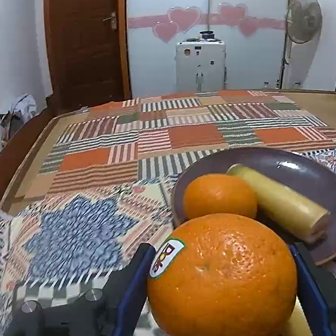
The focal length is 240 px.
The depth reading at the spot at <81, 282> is 0.19 m.
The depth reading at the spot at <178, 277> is 0.08 m.
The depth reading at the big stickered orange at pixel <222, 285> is 0.07 m.
